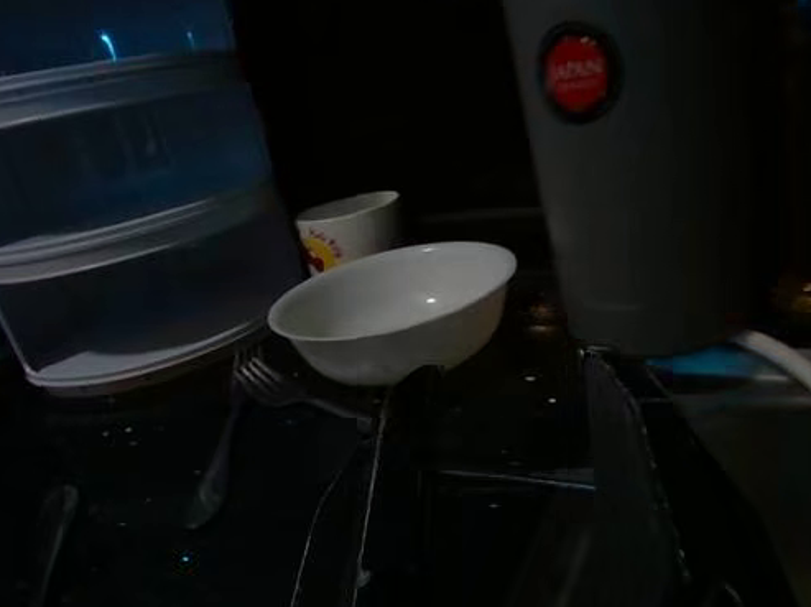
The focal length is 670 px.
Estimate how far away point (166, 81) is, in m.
0.454
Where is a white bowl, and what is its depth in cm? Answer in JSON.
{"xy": [384, 315], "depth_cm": 46.1}
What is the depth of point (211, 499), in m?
0.313
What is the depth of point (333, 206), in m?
0.558
